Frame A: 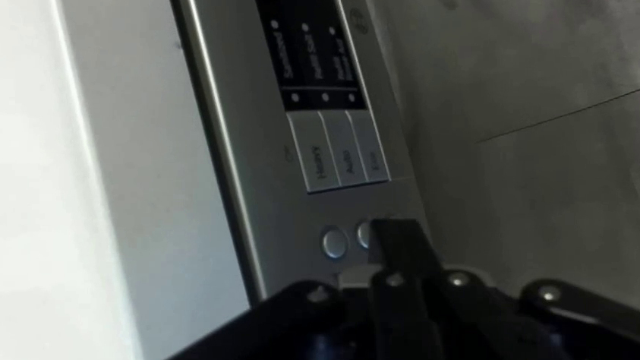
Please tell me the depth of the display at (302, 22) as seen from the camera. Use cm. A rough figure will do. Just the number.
21

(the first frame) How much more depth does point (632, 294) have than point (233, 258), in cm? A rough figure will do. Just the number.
69

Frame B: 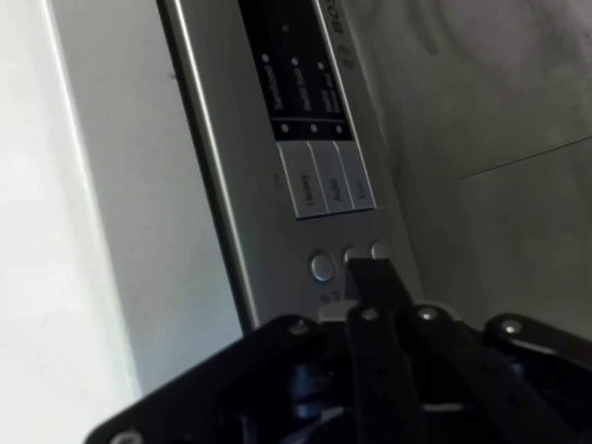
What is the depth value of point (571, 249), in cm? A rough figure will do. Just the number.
86

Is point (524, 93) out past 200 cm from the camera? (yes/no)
No

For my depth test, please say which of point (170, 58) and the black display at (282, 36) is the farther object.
black display at (282, 36)

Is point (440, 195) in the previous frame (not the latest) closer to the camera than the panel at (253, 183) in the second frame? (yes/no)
No

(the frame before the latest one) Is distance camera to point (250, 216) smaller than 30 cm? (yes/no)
Yes

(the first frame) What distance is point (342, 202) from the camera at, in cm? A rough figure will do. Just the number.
20

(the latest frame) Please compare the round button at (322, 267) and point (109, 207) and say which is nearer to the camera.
point (109, 207)

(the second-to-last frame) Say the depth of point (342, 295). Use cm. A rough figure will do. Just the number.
12

